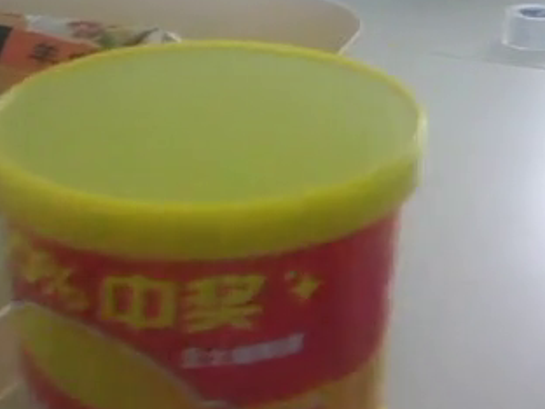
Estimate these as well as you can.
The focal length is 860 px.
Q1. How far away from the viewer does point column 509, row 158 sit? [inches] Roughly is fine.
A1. 24

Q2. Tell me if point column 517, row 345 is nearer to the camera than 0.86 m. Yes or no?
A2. yes

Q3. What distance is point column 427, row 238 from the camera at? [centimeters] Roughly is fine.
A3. 50

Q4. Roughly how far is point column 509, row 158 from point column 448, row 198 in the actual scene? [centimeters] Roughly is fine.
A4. 8

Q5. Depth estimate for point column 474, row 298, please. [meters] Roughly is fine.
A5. 0.45

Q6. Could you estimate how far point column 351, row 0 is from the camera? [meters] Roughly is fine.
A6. 0.98

